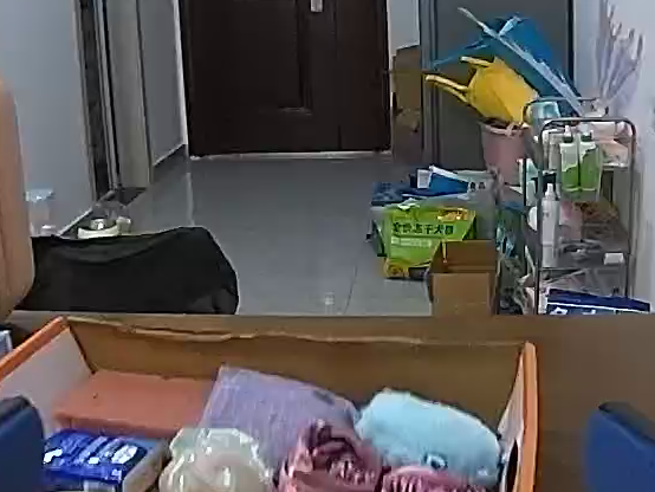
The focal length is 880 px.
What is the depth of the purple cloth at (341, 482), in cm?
45.8
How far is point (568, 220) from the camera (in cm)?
216.9
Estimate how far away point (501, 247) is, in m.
2.64
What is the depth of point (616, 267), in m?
2.17
